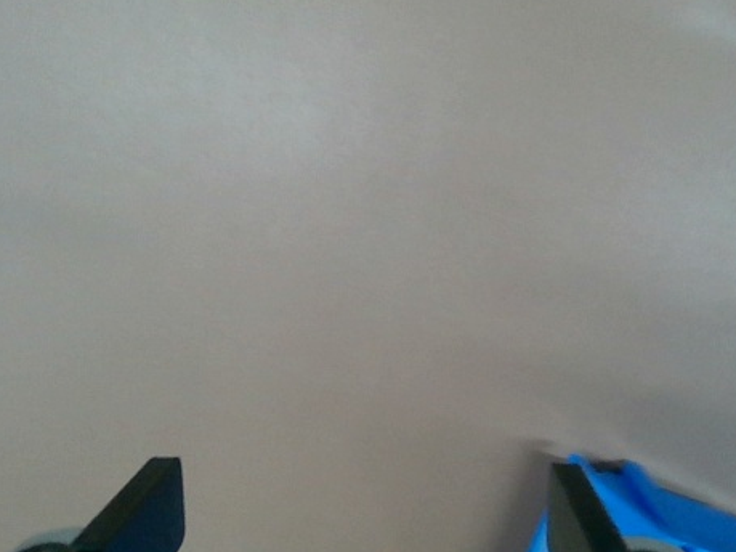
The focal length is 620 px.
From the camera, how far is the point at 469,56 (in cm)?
59.6

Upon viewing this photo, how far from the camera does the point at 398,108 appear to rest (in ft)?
2.008

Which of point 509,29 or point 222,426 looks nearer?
point 509,29

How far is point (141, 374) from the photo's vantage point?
68.6 centimetres

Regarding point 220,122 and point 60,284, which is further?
point 60,284

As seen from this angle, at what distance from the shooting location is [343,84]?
616 mm

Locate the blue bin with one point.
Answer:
(690, 549)

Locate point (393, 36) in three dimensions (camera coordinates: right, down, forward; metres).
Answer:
(0.025, -0.234, 0.602)

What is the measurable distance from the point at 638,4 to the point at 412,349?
0.402 metres

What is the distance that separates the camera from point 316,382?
2.172ft

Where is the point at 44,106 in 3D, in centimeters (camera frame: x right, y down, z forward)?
(-33.6, -17.6, 66.0)

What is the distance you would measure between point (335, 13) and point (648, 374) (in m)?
0.477

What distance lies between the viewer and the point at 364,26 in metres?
0.604

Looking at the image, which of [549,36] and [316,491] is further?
[316,491]

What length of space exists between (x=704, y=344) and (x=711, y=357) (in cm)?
1.5

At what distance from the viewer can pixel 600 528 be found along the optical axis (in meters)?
0.116

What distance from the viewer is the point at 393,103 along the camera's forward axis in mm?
612

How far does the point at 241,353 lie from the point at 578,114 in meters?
0.421
